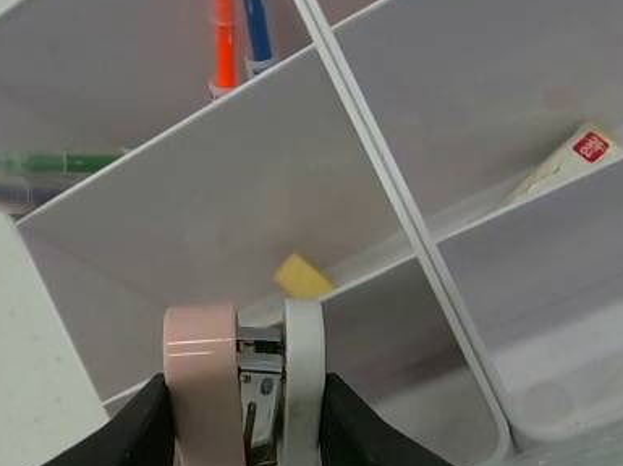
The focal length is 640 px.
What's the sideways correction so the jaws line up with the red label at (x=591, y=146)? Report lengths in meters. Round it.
right: 0.11 m
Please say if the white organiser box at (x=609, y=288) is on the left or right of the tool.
right
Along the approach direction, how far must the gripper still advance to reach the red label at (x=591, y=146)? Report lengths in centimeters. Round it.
roughly 9 cm
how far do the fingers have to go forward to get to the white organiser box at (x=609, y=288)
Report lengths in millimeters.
roughly 56 mm
